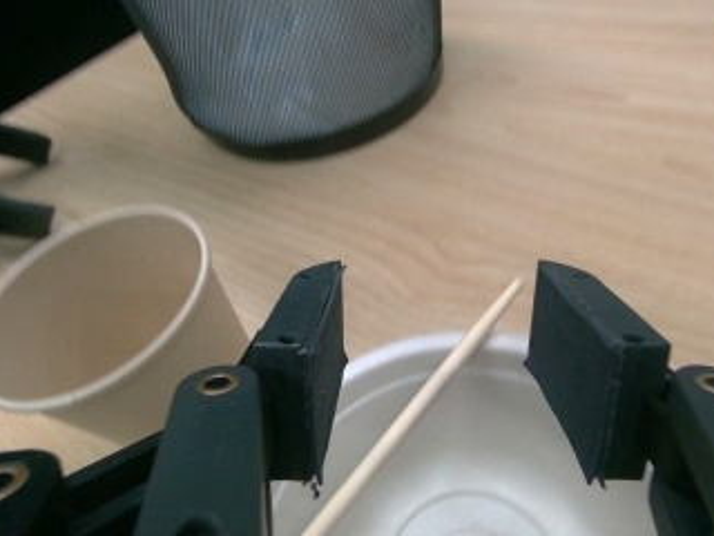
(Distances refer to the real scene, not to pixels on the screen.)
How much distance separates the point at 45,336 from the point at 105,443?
64 mm

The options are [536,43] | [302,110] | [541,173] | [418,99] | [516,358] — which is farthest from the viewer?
[536,43]

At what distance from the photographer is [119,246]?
0.184 meters

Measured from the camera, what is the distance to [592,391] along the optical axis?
7.5 cm

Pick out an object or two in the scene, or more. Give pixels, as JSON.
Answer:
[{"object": "thin wooden stick", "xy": [418, 403]}]

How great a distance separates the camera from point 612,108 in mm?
280

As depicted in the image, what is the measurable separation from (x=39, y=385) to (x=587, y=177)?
25.5 centimetres

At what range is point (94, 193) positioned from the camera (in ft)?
1.144

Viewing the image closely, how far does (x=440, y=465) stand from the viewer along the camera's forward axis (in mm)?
169

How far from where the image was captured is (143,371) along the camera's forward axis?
0.135 m

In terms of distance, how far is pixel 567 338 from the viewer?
8.3 cm

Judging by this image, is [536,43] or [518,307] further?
[536,43]

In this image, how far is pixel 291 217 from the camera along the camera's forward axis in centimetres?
28.3

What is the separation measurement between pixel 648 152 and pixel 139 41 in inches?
19.50

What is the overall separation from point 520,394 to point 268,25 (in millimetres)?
220

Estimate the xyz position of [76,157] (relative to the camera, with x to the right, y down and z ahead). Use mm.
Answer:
(-212, -84, 387)

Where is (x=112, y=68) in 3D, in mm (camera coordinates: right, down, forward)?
(-233, -192, 486)

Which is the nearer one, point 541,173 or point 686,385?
point 686,385
